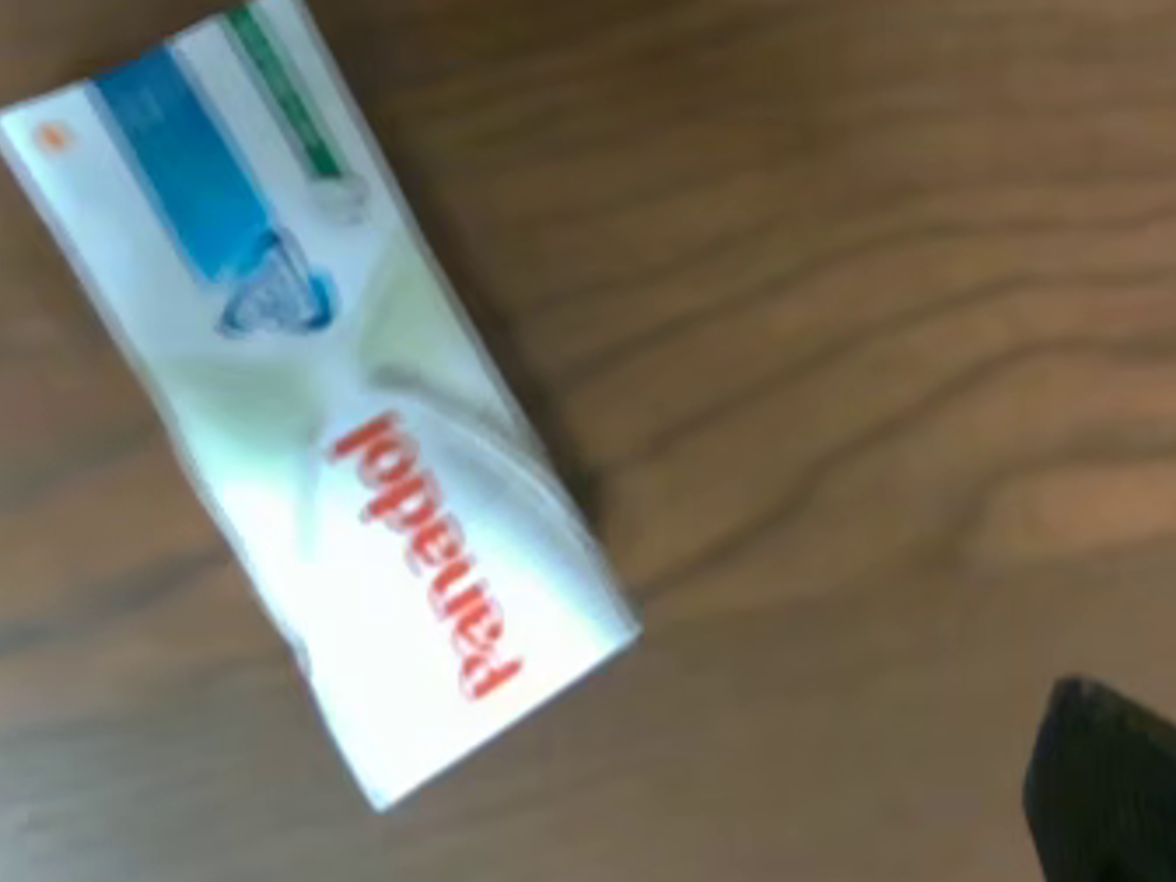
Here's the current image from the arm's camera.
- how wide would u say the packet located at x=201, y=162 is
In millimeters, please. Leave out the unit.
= 49
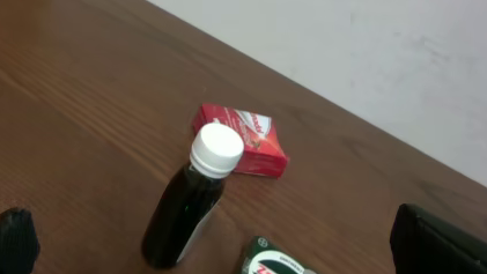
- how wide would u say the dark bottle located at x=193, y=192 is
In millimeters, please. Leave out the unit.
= 31
